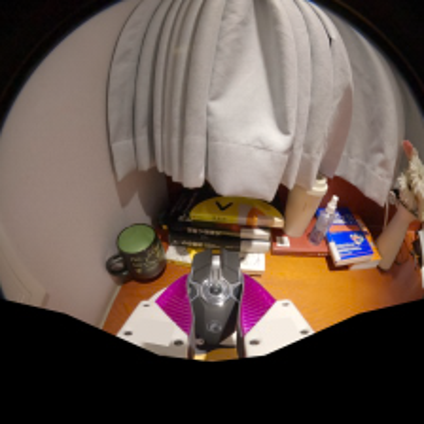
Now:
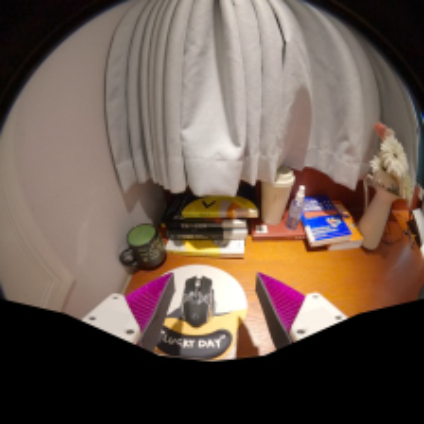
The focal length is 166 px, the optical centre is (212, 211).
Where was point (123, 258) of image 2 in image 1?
[111, 265]
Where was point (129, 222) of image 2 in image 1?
[122, 220]
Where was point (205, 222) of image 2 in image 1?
[219, 228]
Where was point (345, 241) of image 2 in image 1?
[367, 260]
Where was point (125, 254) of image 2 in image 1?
[114, 261]
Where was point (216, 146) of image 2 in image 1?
[257, 130]
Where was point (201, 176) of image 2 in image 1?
[231, 168]
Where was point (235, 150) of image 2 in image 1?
[282, 139]
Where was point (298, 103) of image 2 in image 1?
[343, 101]
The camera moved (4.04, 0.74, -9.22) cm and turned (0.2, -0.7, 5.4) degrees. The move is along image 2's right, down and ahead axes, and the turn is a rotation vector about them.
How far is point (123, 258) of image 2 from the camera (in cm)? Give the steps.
In image 1: (111, 265)
Lens distortion: too large to triangulate
Estimated depth ≈ 35.1 cm
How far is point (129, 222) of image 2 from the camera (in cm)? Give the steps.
In image 1: (122, 220)
Lens distortion: too large to triangulate
Estimated depth ≈ 40.5 cm
